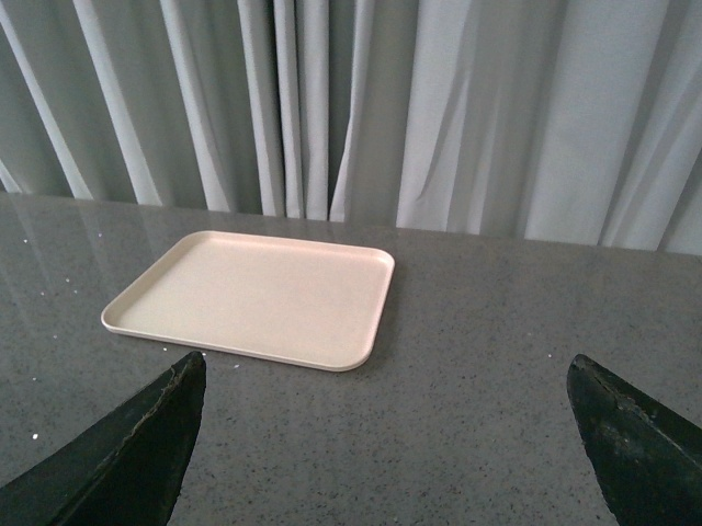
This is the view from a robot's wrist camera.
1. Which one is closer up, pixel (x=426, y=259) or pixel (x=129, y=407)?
Pixel (x=129, y=407).
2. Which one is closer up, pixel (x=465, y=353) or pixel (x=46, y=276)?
Pixel (x=465, y=353).
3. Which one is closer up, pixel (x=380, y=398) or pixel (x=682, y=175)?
Pixel (x=380, y=398).
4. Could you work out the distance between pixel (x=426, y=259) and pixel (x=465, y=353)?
Approximately 19.1 cm.
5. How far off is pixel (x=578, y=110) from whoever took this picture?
Approximately 52.4 cm.
